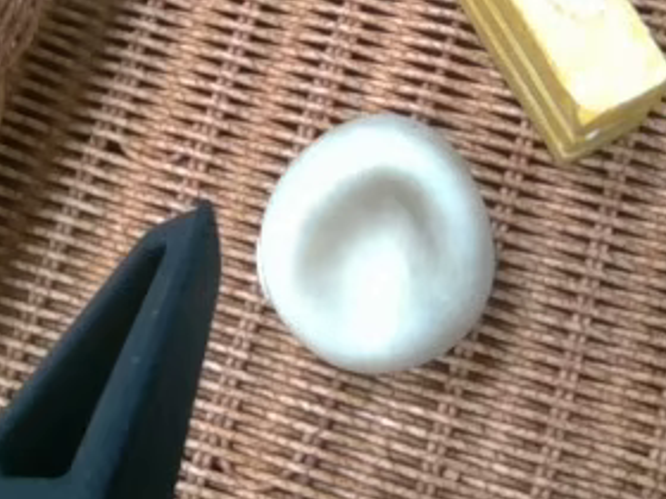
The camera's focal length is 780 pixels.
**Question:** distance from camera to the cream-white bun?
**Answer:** 184 mm

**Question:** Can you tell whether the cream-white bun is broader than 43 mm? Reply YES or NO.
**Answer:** YES

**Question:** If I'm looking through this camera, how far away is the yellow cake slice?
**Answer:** 185 mm

